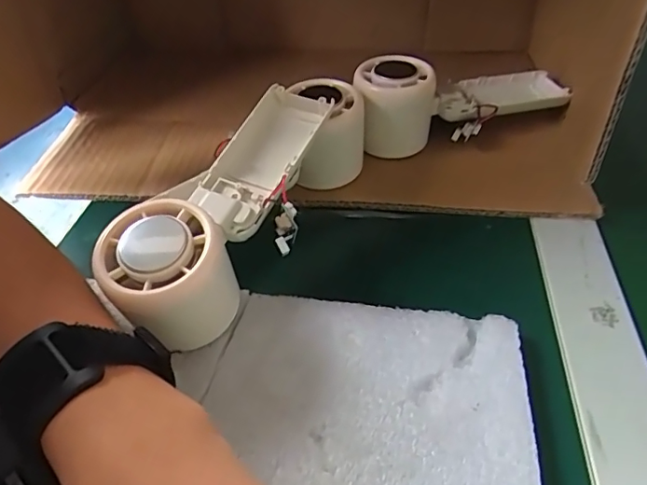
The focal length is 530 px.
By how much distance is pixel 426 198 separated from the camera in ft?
1.140

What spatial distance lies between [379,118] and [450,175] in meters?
0.062

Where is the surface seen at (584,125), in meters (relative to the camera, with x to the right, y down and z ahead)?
(0.202, -0.091, 0.408)

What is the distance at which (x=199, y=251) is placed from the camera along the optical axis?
0.238 metres

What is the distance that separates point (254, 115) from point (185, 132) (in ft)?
0.414

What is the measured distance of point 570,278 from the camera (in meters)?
0.306

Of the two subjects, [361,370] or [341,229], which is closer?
[361,370]

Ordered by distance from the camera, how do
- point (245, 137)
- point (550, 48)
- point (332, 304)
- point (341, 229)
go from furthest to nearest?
point (550, 48)
point (341, 229)
point (245, 137)
point (332, 304)

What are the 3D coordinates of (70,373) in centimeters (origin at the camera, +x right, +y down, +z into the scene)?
(-8.5, 4.4, 17.8)

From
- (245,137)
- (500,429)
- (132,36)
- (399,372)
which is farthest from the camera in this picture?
(132,36)

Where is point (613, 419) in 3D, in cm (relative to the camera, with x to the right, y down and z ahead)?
(13.2, 8.0, 23.9)

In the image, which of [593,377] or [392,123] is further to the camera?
[392,123]

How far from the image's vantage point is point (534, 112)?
1.322 feet

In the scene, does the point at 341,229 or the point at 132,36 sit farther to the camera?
the point at 132,36

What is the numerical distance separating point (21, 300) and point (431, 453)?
0.599ft

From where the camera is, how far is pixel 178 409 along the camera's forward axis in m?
0.182

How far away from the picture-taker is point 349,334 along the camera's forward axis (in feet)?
0.870

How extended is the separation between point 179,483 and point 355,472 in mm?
84

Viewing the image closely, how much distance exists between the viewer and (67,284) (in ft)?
0.775

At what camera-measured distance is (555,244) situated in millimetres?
329

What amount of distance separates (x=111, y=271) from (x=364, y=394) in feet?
0.406

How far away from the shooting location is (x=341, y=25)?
783 millimetres

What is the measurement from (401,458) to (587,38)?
0.678 metres
